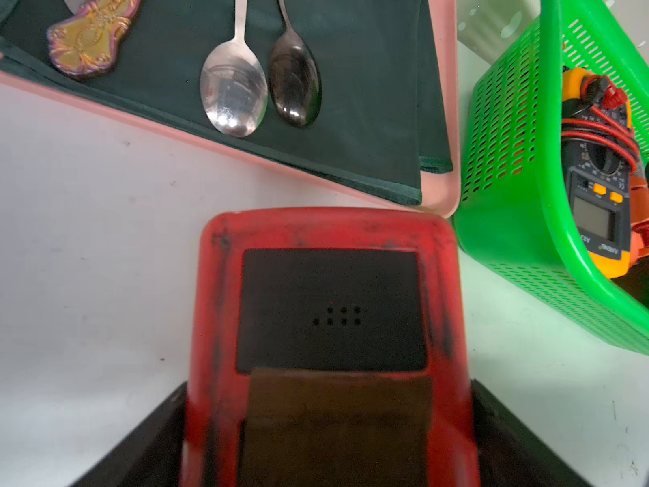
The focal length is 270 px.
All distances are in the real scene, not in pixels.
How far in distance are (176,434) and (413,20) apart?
31.3cm

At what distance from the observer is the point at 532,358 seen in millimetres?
267

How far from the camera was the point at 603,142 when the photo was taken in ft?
0.574

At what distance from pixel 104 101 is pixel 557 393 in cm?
43.0

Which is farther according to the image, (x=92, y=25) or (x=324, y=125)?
(x=324, y=125)

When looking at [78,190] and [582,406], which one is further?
[582,406]

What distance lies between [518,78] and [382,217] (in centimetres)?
22.4

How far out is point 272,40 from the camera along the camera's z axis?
0.178m

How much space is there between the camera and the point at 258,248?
75 millimetres

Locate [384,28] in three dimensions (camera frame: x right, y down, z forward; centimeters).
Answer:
(5.0, -16.9, 22.4)

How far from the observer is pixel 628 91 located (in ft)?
0.903

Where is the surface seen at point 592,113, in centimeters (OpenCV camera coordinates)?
(19.1, -8.7, 18.7)

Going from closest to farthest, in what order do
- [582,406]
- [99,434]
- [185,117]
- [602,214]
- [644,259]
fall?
[99,434] < [185,117] < [602,214] < [644,259] < [582,406]

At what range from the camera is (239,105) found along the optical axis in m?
0.159

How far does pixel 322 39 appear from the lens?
0.642 ft

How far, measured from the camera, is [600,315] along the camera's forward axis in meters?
0.229

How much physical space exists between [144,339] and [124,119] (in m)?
0.104
